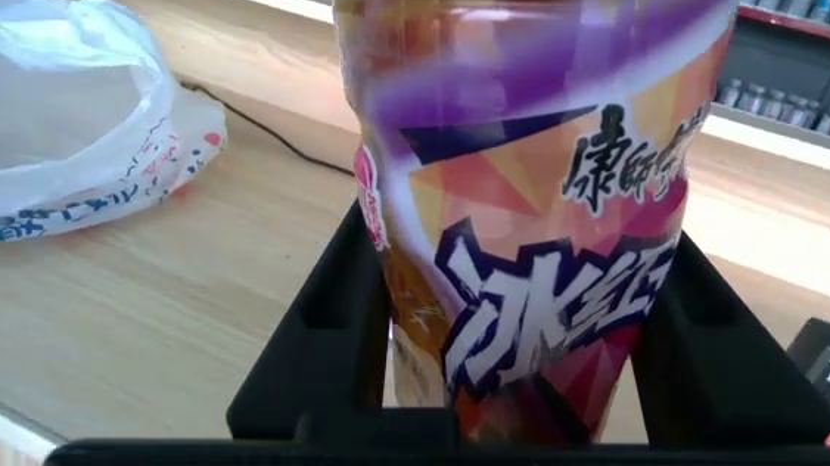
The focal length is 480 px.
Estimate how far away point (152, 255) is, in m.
0.35
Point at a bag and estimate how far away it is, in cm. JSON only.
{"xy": [109, 136], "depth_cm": 34.1}
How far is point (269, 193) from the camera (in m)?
0.45
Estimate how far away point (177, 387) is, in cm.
26.9
